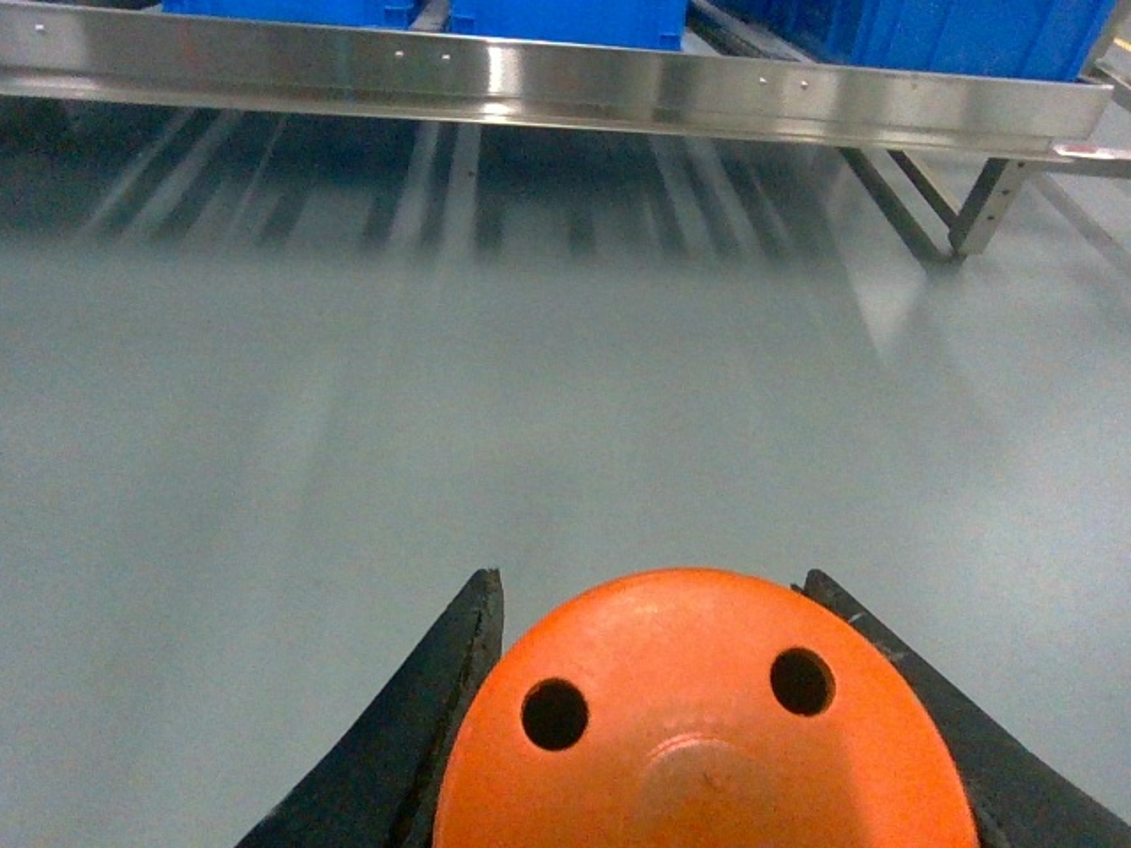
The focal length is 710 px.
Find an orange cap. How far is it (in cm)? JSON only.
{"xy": [684, 707], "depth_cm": 6.4}
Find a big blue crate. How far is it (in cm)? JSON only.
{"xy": [649, 25], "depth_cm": 95.7}
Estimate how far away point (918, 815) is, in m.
0.072
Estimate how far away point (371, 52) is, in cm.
88.7
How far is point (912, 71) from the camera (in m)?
0.963
